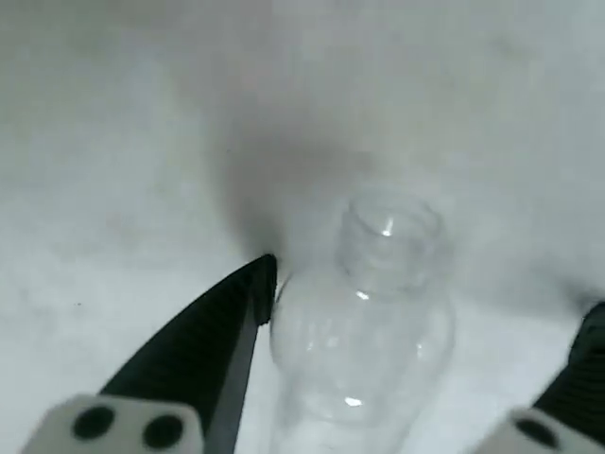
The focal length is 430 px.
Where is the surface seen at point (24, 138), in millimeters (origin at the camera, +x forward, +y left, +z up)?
(134, 90, 28)

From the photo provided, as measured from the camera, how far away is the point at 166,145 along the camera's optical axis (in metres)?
0.13

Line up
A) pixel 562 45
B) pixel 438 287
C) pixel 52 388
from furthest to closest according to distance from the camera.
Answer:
pixel 52 388 → pixel 438 287 → pixel 562 45

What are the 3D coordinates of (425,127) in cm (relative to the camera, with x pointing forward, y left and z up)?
(11.5, -3.1, 2.7)

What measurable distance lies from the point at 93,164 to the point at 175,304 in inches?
2.25

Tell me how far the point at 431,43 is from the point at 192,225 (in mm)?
90

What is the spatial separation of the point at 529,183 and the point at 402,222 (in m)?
0.04

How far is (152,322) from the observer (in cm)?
16.5

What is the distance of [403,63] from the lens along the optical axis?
10.7 centimetres

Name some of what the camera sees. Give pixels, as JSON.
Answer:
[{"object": "uncapped clear bottle", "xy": [369, 312]}]

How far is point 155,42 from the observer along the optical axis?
0.11 m

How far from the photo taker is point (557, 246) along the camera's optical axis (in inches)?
4.99

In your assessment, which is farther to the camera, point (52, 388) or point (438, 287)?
point (52, 388)

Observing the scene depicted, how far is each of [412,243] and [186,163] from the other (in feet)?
0.24

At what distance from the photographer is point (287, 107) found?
117mm

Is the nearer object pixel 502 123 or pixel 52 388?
pixel 502 123

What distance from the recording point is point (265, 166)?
5.01 inches

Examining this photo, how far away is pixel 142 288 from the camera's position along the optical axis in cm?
15.8
